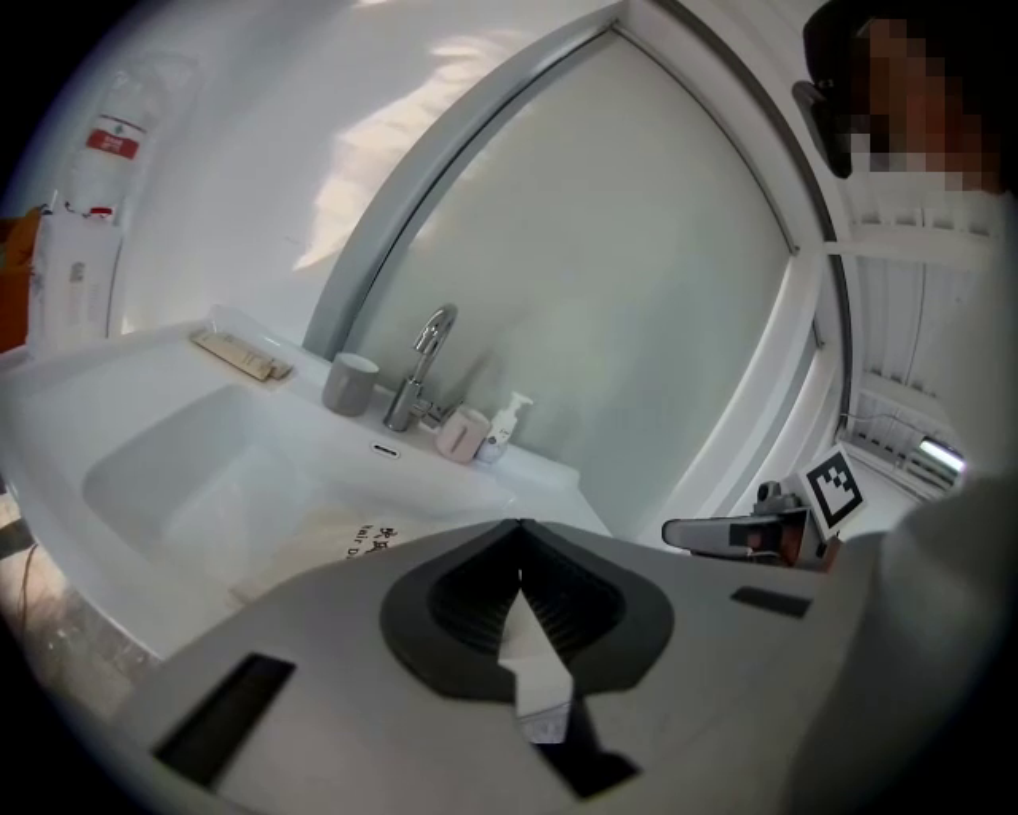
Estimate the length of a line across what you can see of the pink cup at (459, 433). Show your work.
Real size ≈ 8.5 cm
Endpoints: (444, 423), (480, 446)
Apparent size = √((480 − 444)² + (446 − 423)²) = 43 px
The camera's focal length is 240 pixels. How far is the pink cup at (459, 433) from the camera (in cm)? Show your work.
Depth = focal length × real size / apparent size = 240 × 8.5 / 43 = 47.4 cm
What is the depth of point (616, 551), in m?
0.073
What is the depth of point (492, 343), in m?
0.634
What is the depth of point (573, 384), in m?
0.735
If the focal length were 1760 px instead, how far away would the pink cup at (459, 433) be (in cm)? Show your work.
Depth = focal length × real size / apparent size = 1760 × 8.5 / 43 = 347.9 cm
